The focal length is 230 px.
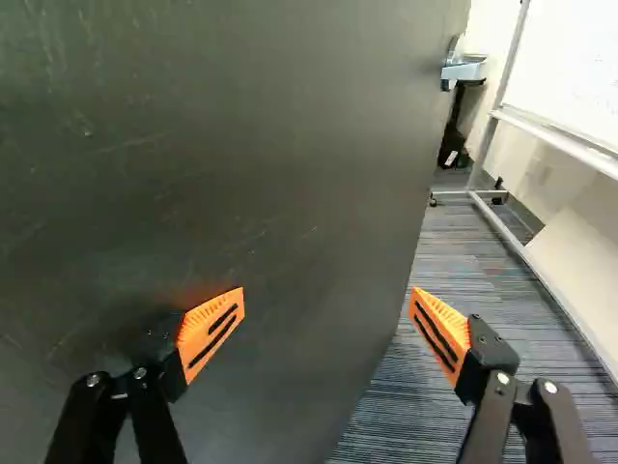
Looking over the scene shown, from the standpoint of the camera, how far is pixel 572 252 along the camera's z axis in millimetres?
1056

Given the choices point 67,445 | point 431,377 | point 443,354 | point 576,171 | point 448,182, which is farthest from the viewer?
point 448,182

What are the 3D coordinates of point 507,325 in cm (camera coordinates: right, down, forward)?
(88.0, 38.4, 105.1)

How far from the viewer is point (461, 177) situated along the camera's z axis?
222.4 centimetres

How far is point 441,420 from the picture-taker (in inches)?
31.83

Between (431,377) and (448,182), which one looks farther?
(448,182)

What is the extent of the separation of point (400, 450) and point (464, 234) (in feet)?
4.339

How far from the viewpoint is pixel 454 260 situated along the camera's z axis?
4.578ft

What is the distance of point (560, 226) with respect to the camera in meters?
1.135

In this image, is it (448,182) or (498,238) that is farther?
(448,182)

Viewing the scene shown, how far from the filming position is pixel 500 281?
1241mm

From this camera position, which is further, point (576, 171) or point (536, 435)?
point (576, 171)

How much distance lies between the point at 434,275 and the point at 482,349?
1346 mm

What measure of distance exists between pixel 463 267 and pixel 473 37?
2.432 meters

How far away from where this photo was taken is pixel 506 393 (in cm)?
9.6

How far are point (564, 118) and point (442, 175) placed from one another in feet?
4.352

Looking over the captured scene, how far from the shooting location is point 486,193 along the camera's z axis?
70.19 inches

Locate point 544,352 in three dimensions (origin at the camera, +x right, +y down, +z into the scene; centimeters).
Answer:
(95.2, 46.2, 94.0)

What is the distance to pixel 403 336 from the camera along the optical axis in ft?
3.477

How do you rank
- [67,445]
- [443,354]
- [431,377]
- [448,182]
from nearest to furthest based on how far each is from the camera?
1. [67,445]
2. [443,354]
3. [431,377]
4. [448,182]

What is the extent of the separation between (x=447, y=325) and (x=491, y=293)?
1368 millimetres

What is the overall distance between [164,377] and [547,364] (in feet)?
4.419

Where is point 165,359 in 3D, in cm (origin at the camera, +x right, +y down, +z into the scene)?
(-7.2, 5.6, 10.9)
